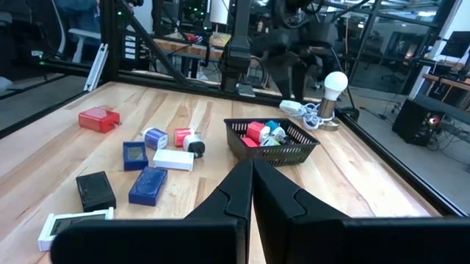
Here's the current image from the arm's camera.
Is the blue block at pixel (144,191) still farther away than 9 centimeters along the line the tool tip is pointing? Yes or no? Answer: Yes
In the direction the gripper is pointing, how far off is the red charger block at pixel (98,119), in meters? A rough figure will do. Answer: Approx. 0.32 meters
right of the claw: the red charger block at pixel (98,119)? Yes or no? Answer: No
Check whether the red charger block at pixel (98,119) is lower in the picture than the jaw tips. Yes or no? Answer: No
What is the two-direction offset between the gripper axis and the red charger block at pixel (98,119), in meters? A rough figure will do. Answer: Left 0.26 meters, down 0.08 meters
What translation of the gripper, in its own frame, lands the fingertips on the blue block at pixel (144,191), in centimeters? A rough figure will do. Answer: Left 13 centimeters, down 12 centimeters, forward 16 centimeters
